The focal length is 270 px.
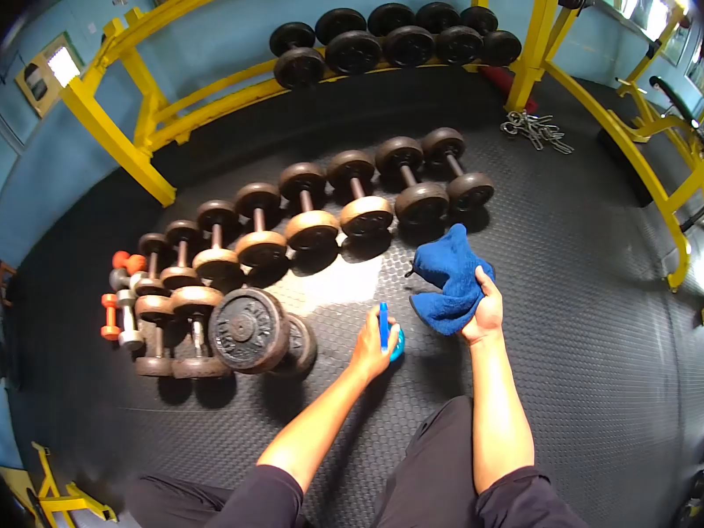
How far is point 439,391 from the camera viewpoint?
1.927 feet

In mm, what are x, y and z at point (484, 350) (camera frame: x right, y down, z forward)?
(209, 138, 379)

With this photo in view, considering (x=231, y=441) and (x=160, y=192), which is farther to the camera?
(x=160, y=192)

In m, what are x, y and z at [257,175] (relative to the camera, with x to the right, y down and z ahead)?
(-0.379, -0.353, 1.001)

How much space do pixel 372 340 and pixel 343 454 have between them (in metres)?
0.332

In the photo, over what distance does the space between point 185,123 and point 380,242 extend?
0.835m

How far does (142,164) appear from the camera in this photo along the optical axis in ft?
2.373

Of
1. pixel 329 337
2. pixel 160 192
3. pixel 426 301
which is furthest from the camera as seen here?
pixel 160 192

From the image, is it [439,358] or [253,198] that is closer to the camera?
[439,358]

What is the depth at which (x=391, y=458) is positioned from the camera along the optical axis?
1.739ft

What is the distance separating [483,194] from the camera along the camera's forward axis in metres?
0.661

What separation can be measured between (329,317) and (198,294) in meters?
0.346

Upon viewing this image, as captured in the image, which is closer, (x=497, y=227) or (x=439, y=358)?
(x=439, y=358)

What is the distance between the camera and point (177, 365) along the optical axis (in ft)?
1.719

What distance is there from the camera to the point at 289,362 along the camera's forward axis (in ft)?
1.987

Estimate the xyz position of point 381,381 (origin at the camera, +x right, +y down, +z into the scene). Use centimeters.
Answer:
(7.0, 27.8, 60.1)

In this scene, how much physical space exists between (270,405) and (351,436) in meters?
0.221

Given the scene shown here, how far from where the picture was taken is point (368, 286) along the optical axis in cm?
71.3

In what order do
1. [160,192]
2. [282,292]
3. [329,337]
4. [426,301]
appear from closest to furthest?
[426,301]
[329,337]
[282,292]
[160,192]

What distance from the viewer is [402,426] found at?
22.11 inches

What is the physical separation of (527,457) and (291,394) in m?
0.544

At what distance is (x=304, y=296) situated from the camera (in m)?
0.731

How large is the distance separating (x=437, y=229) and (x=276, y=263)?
1.516 ft
